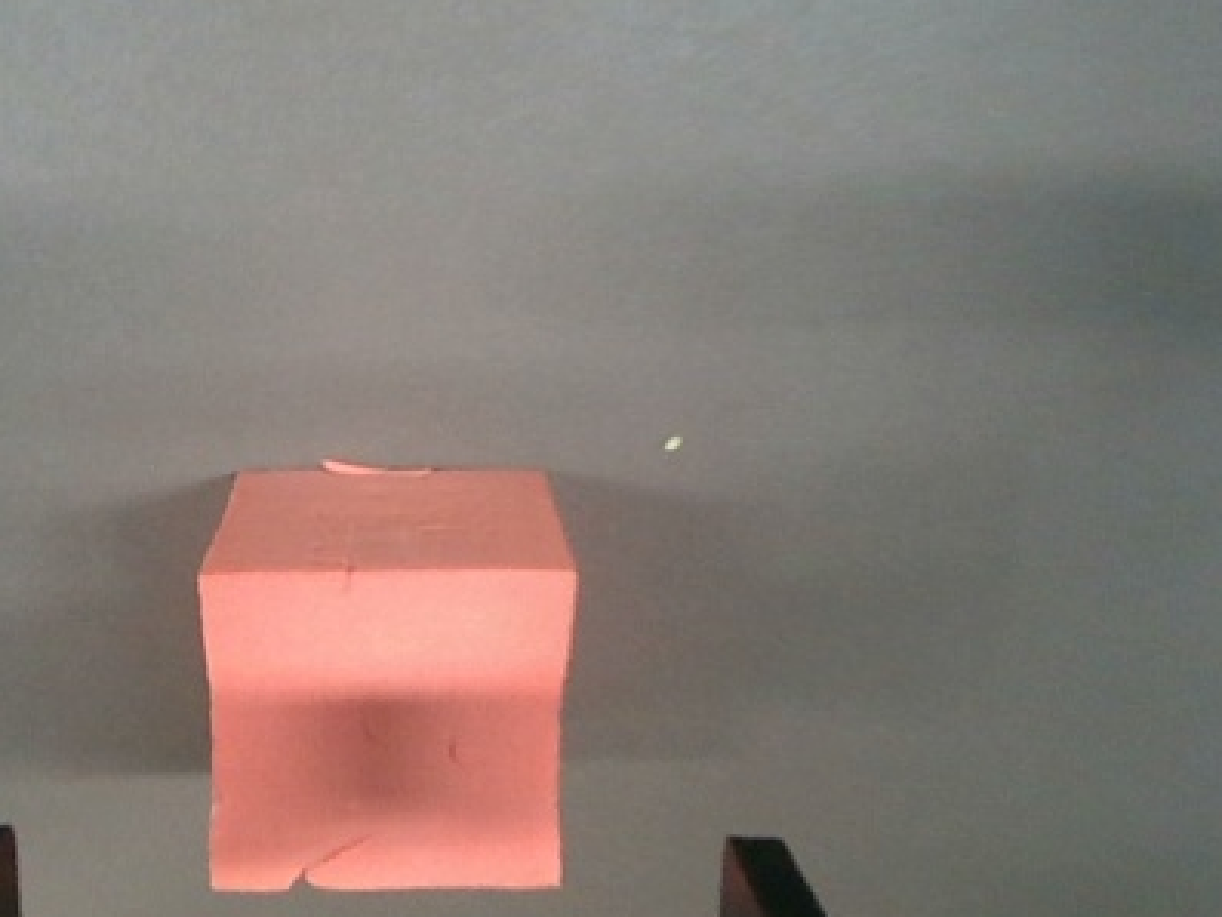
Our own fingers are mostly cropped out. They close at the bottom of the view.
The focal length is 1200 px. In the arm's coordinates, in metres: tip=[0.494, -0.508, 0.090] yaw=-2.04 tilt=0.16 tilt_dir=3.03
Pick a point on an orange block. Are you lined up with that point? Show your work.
Orange block: pixel (383, 672)
Where the gripper would land: (372, 779)
Offset right in the picture ≈ 0.003 m
Offset up in the picture ≈ 0.019 m
Picture right, in the arm's axes = (cos(yaw), sin(yaw)) = (cos(-2.04), sin(-2.04)) = (-0.452, -0.892)
Picture up, in the arm's axes = (-sin(yaw), cos(yaw)) = (0.892, -0.452)
Move = offset right · picture right + offset up · picture up = 0.003 · (-0.452, -0.892) + 0.019 · (0.892, -0.452) = (0.016, -0.011) m
Target = tip + move = (0.494, -0.508) + (0.016, -0.011) = (0.510, -0.519) m
Length of the move = √(0.016² + (-0.011)²) = 0.019 m
Lined up (within 0.02 m)? 0.019 < 0.02, so yes
